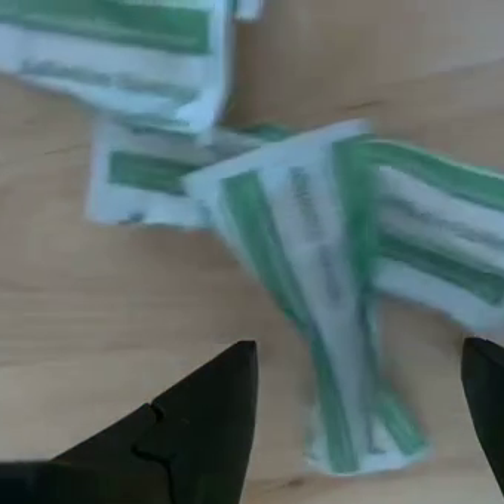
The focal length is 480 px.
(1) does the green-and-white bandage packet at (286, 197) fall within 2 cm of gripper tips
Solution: No
